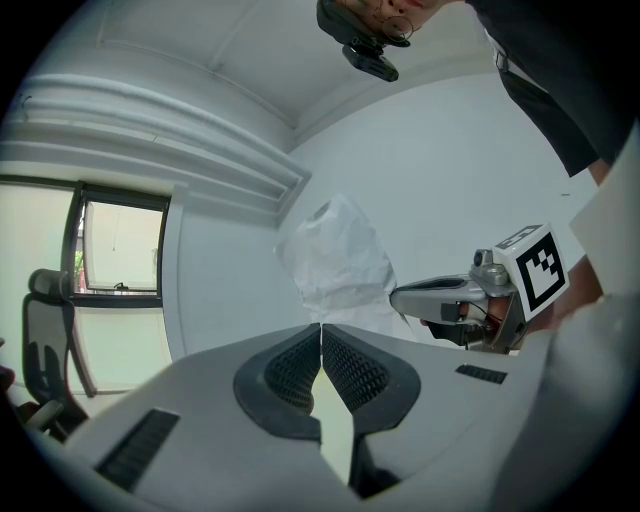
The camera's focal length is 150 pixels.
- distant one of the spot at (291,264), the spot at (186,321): The spot at (186,321).
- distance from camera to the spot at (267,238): 1502 mm.
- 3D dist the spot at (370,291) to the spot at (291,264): 121 mm.
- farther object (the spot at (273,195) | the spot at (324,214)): The spot at (273,195).
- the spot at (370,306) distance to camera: 193 mm.
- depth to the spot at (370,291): 188 mm.
